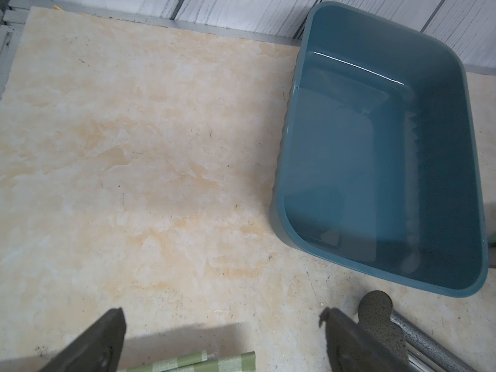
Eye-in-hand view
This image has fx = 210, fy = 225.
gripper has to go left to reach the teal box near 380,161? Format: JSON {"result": false}
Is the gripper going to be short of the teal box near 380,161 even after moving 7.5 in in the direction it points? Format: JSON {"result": true}
